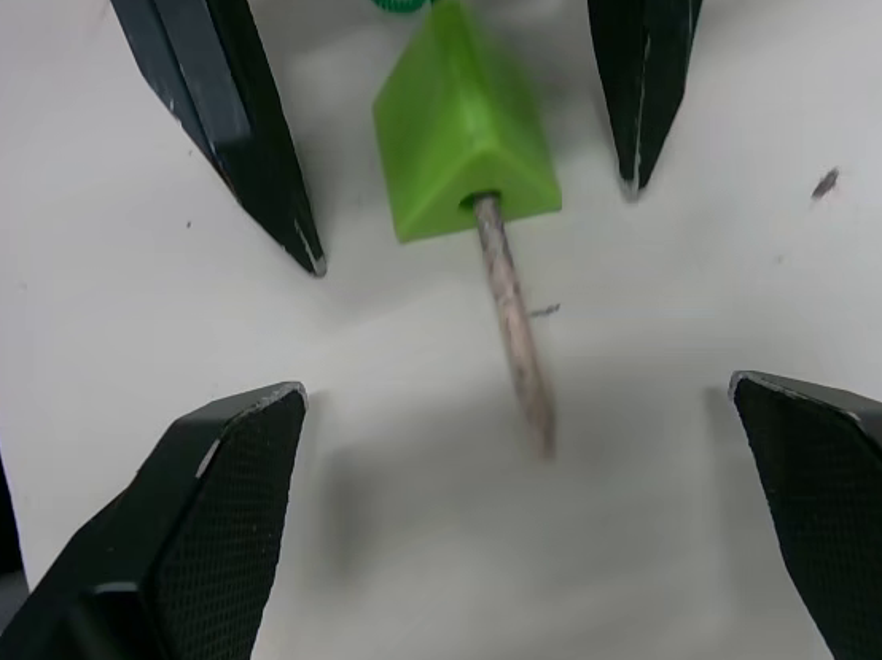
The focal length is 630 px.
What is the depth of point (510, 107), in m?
0.105
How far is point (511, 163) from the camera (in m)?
0.100
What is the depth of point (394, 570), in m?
0.104
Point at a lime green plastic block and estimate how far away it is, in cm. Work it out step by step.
Pixel: (457, 126)
Opposite edges: (434, 5), (474, 193)
Apparent size = √((474 - 434)² + (193 - 5)²) = 192 px
Actual size ≈ 3.1 cm
Distance = focal length × actual size / apparent size = 630 × 3.1 / 192 = 10.2 cm
